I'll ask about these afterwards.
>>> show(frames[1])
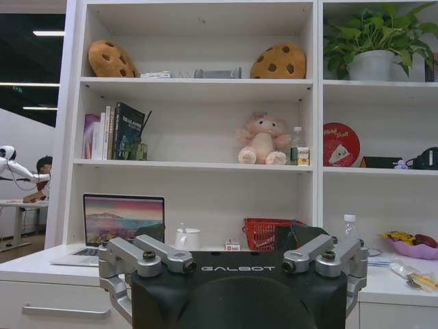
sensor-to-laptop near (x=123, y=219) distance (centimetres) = 97.0
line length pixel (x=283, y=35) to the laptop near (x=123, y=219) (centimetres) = 114.1
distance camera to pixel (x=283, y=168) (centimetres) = 103.6
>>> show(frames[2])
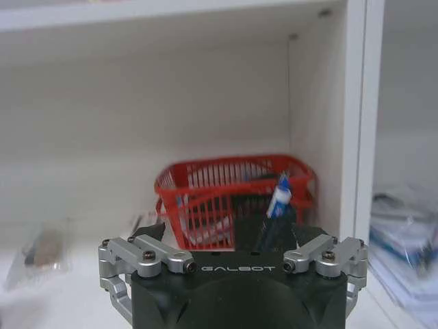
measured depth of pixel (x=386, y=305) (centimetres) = 29.7
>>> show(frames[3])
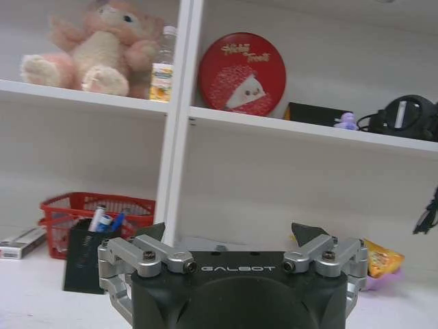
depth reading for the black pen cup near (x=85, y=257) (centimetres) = 45.5
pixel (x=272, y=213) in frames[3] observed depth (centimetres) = 75.3
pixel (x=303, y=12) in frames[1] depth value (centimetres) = 115.6
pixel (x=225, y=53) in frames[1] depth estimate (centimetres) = 134.5
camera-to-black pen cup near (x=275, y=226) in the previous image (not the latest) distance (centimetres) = 29.8
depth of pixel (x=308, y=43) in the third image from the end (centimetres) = 113.5
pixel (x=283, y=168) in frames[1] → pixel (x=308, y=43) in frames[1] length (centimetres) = 55.9
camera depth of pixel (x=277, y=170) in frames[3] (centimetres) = 74.5
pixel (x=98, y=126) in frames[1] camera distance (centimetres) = 115.2
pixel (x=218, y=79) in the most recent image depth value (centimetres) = 64.3
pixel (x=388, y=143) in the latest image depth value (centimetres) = 51.2
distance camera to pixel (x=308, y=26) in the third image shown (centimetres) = 71.9
